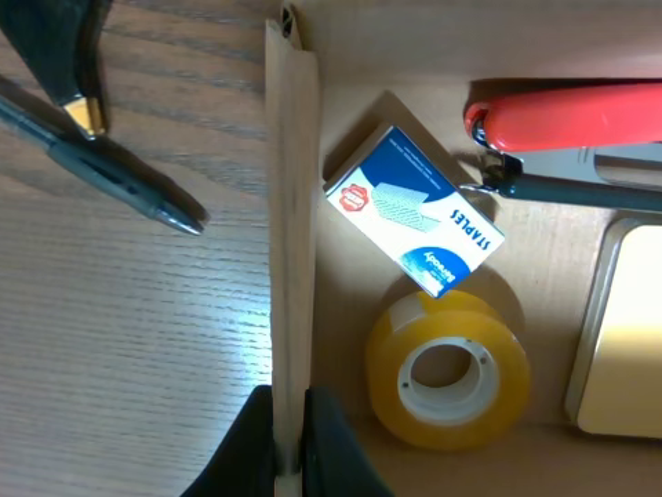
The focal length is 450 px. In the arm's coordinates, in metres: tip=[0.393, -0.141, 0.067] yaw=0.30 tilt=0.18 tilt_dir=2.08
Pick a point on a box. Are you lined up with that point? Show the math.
Box: pixel (389, 191)
Going straight down, the gripper lands at: (292, 283)
Error right in the image ≈ 0.029 m
Error up in the image ≈ 0.038 m
Image right, in the arm's axes = (cos(yaw), sin(yaw)) = (cos(0.30), sin(0.30)) = (0.955, 0.296)
Image up, in the arm's axes = (-sin(yaw), cos(yaw)) = (-0.296, 0.955)
Move = error right · image right + error up · image up = 0.029 · (0.955, 0.296) + 0.038 · (-0.296, 0.955) = (0.016, 0.045) m
Goal = tip + move = (0.393, -0.141) + (0.016, 0.045) = (0.409, -0.096) m
Length of the move = √(0.016² + 0.045²) = 0.048 m
Lined up (within 0.02 m)? 0.048 ≥ 0.02, so no
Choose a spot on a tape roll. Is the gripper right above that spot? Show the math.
Tape roll: pixel (447, 418)
Going straight down, the gripper lands at: (292, 283)
Error right in the image ≈ 0.056 m
Error up in the image ≈ -0.042 m
Image right, in the arm's axes = (cos(yaw), sin(yaw)) = (cos(0.30), sin(0.30)) = (0.955, 0.296)
Image up, in the arm's axes = (-sin(yaw), cos(yaw)) = (-0.296, 0.955)
Move = error right · image right + error up · image up = 0.056 · (0.955, 0.296) + (-0.042) · (-0.296, 0.955) = (0.066, -0.024) m
Goal = tip + move = (0.393, -0.141) + (0.066, -0.024) = (0.459, -0.165) m
Length of the move = √(0.066² + (-0.024)²) = 0.070 m
Lined up (within 0.02 m)? 0.070 ≥ 0.02, so no
